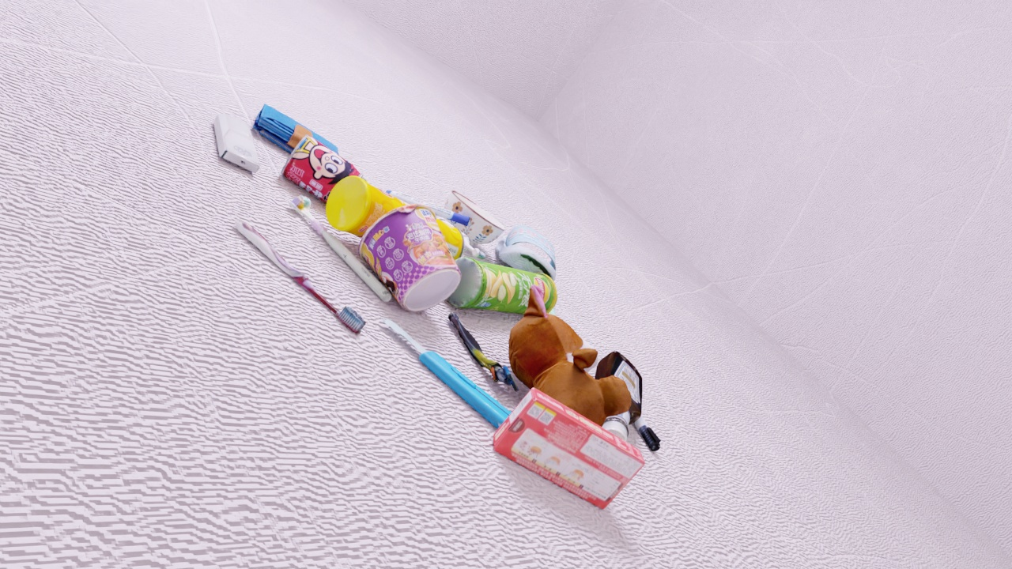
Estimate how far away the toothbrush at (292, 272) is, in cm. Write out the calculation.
Edge pixels: (237, 224), (362, 329)
Real size across the view ≈ 17.6 cm
Apparent size = √((362 − 237)² + (329 − 224)²) = 163 px
Focal length ≈ 730 px
Distance from the camera = focal length × real size / apparent size = 730 × 17.6 / 163 = 78.8 cm
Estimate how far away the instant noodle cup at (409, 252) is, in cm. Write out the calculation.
Edge pixels: (381, 216), (446, 298)
Real size across the view ≈ 13.1 cm
Apparent size = √((446 − 381)² + (298 − 216)²) = 105 px
Distance from the camera = focal length × real size / apparent size = 730 × 13.1 / 105 = 91.1 cm
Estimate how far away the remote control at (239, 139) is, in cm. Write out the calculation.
Edge pixels: (218, 114), (254, 172)
Real size across the view ≈ 9.1 cm
Apparent size = √((254 − 218)² + (172 − 114)²) = 68 px
Distance from the camera = focal length × real size / apparent size = 730 × 9.1 / 68 = 97.7 cm
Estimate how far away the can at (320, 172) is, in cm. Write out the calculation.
Edge pixels: (301, 139), (358, 176)
Real size across the view ≈ 9.3 cm
Apparent size = √((358 − 301)² + (176 − 139)²) = 68 px
Distance from the camera = focal length × real size / apparent size = 730 × 9.3 / 68 = 99.8 cm
